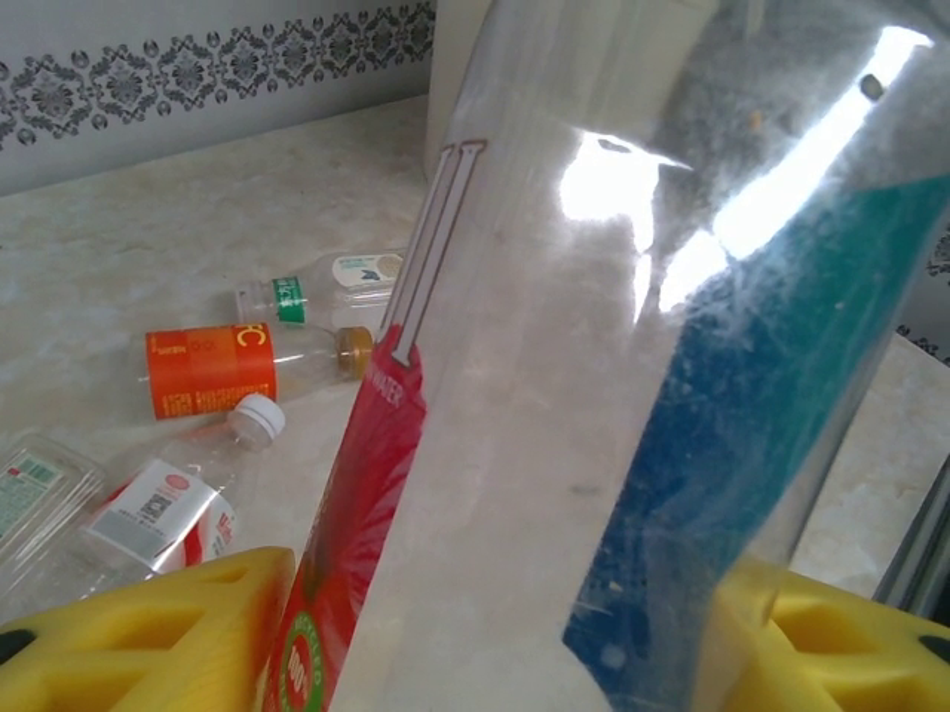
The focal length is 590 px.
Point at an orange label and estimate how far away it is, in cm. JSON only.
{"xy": [202, 370], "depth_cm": 36.8}
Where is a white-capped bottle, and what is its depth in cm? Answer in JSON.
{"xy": [345, 289], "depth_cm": 44.1}
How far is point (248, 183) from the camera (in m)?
0.582
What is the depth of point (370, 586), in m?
0.062
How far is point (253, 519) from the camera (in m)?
0.368
